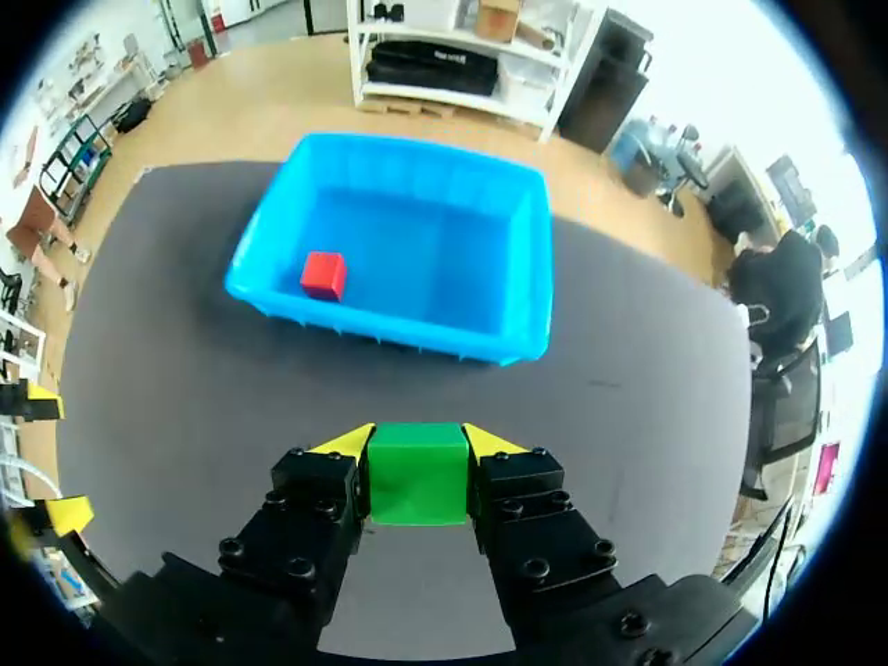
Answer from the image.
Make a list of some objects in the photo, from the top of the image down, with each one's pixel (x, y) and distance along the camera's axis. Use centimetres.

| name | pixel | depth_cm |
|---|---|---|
| white shelf | [493, 104] | 121.9 |
| blue plastic bin | [444, 249] | 27.1 |
| red cube | [323, 274] | 22.1 |

